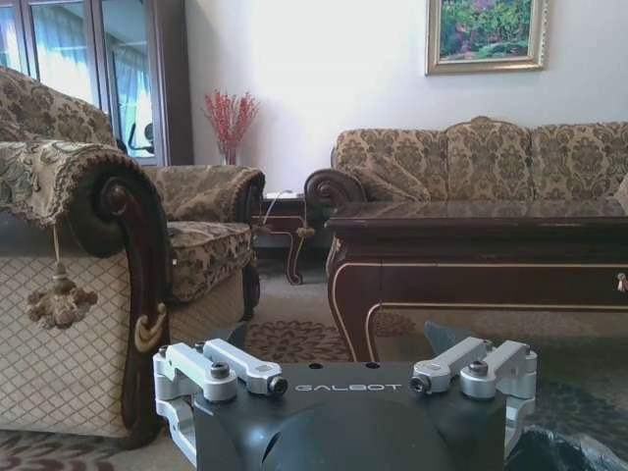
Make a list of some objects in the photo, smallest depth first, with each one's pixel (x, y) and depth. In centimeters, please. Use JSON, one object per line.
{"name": "beige tassel", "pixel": [65, 303], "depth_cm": 62.7}
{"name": "patterned armchair", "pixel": [107, 260], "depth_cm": 79.5}
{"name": "dark wooden side table", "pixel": [488, 255], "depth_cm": 82.8}
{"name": "floral patterned rug", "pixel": [583, 388], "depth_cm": 109.1}
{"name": "beige tassel", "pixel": [305, 232], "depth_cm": 214.3}
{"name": "dark wooden side table", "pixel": [287, 217], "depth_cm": 218.4}
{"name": "brown floral sofa", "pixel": [481, 158], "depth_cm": 251.0}
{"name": "dark wooden glass cabinet", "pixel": [128, 59], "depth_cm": 265.4}
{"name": "framed landscape painting", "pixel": [465, 36], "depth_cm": 269.4}
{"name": "glass vase", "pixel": [229, 155], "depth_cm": 284.3}
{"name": "red dried flower bouquet", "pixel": [230, 117], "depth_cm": 286.5}

